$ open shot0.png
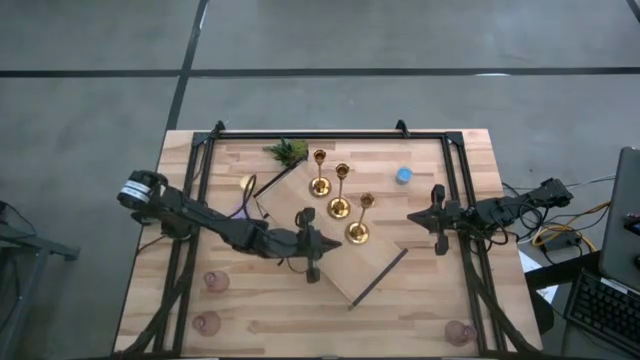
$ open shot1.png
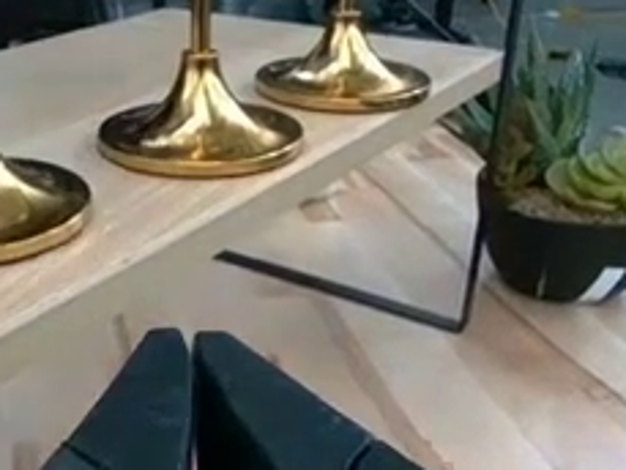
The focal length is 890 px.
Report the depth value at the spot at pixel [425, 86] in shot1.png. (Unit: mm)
About 357mm.

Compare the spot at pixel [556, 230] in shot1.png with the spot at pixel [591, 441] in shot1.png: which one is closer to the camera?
The spot at pixel [591, 441] in shot1.png.

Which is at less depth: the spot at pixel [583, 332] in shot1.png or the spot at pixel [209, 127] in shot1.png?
The spot at pixel [209, 127] in shot1.png.

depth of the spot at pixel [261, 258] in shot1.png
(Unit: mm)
About 562mm.

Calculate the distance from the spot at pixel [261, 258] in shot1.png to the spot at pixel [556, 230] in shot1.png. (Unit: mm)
About 169mm.

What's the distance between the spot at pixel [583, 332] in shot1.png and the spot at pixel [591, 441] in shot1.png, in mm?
About 99mm.

